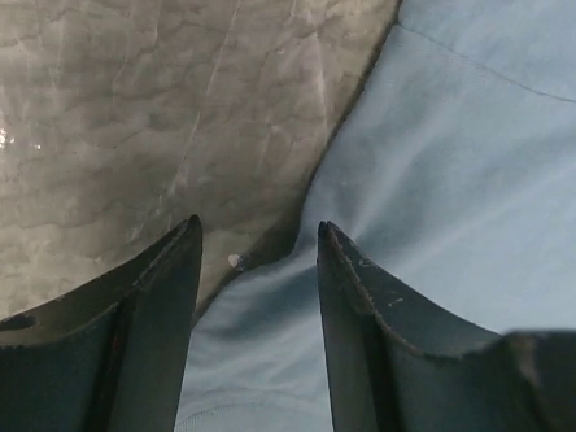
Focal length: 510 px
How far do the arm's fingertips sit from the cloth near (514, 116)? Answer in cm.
10.0 cm.
